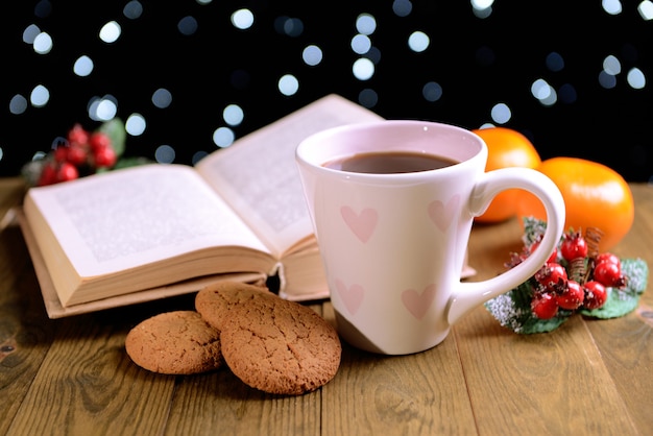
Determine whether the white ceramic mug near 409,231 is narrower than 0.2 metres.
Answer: Yes.
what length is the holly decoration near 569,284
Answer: Best guess, 0.087 metres.
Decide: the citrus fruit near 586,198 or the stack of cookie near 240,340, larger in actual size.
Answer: The stack of cookie is larger.
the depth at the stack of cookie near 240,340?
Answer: Approximately 0.549 metres.
